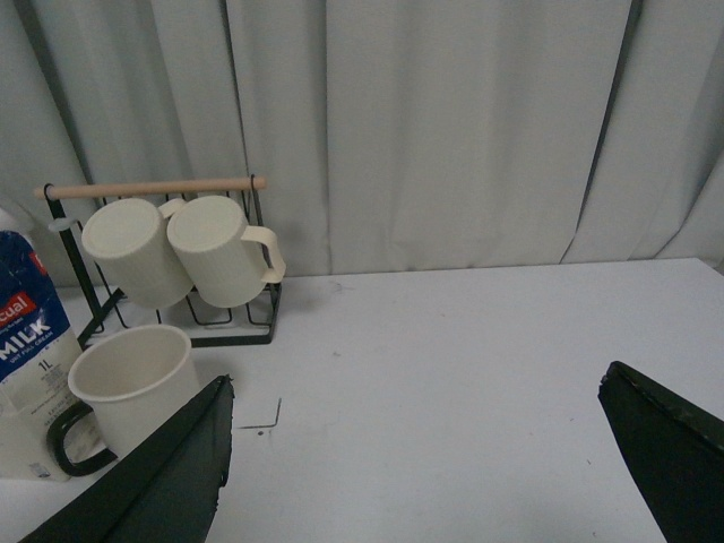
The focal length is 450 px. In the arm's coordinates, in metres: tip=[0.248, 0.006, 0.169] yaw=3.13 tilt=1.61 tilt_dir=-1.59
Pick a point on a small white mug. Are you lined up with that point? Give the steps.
Small white mug: at (125, 234)
Spot straight below the gripper: below the image
Error right in the image ~ -0.237 m
Error up in the image ~ 0.319 m
Image right, in the arm's axes = (cos(yaw), sin(yaw)) = (cos(3.13), sin(3.13)) = (-1.000, 0.012)
Image up, in the arm's axes = (-sin(yaw), cos(yaw)) = (-0.012, -1.000)
Move = error right * image right + error up * image up = -0.237 * (-1.000, 0.012) + 0.319 * (-0.012, -1.000) = (0.233, -0.322) m
Target = tip + move = (0.248, 0.006) + (0.233, -0.322) = (0.481, -0.316) m
Length of the move = sqrt(0.233**2 + (-0.322)**2) = 0.397 m
Lined up (within 0.02 m)? 0.397 >= 0.02, so no
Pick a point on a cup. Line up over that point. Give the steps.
Cup: at (212, 238)
Spot straight below the gripper: below the image
Error right in the image ~ -0.153 m
Error up in the image ~ 0.317 m
Image right, in the arm's axes = (cos(yaw), sin(yaw)) = (cos(3.13), sin(3.13)) = (-1.000, 0.012)
Image up, in the arm's axes = (-sin(yaw), cos(yaw)) = (-0.012, -1.000)
Move = error right * image right + error up * image up = -0.153 * (-1.000, 0.012) + 0.317 * (-0.012, -1.000) = (0.149, -0.319) m
Target = tip + move = (0.248, 0.006) + (0.149, -0.319) = (0.397, -0.313) m
Length of the move = sqrt(0.149**2 + (-0.319)**2) = 0.352 m
Lined up already (within 0.02 m)? 0.352 >= 0.02, so no
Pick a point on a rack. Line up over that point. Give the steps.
Rack: at (244, 187)
Spot straight below the gripper: below the image
Error right in the image ~ -0.139 m
Error up in the image ~ 0.405 m
Image right, in the arm's axes = (cos(yaw), sin(yaw)) = (cos(3.13), sin(3.13)) = (-1.000, 0.012)
Image up, in the arm's axes = (-sin(yaw), cos(yaw)) = (-0.012, -1.000)
Move = error right * image right + error up * image up = -0.139 * (-1.000, 0.012) + 0.405 * (-0.012, -1.000) = (0.134, -0.407) m
Target = tip + move = (0.248, 0.006) + (0.134, -0.407) = (0.382, -0.401) m
Length of the move = sqrt(0.134**2 + (-0.407)**2) = 0.428 m
Lined up already (within 0.02 m)? 0.428 >= 0.02, so no
